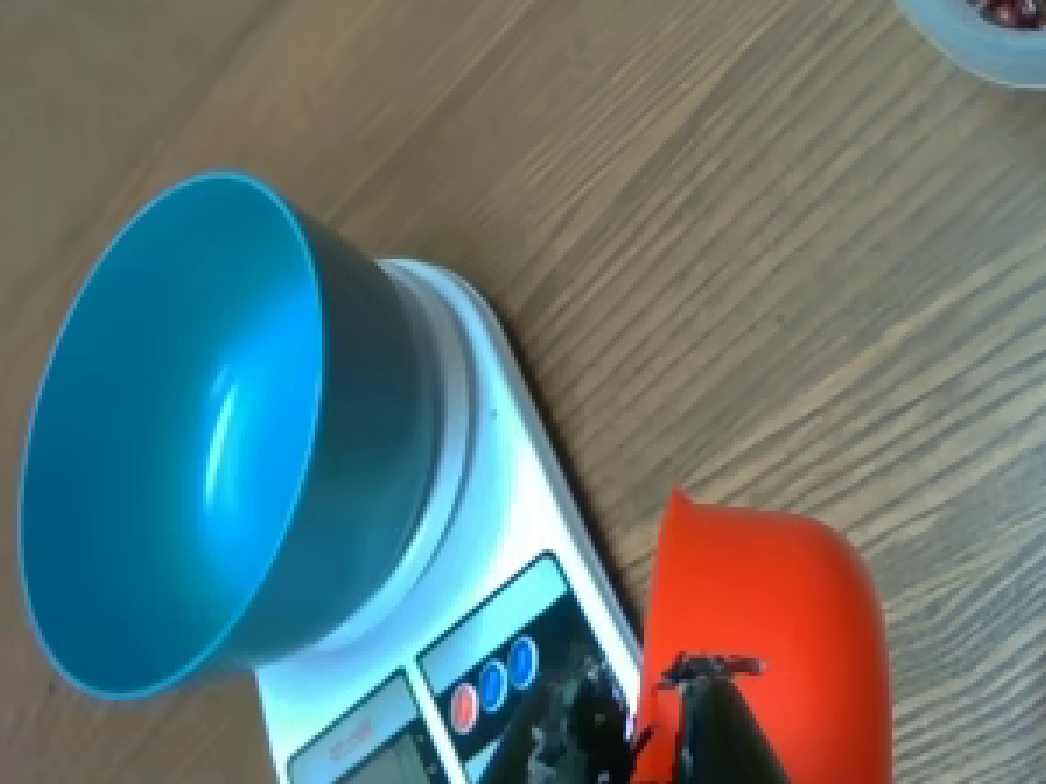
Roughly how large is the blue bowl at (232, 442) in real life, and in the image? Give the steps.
Physical span ≈ 16.0 cm
Edges: (105, 693), (334, 236)
Span in the image = sqrt((334 - 105)^2 + (693 - 236)^2) = 511 px
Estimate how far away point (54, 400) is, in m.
0.407
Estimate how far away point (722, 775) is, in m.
0.073
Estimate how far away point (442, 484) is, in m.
0.372
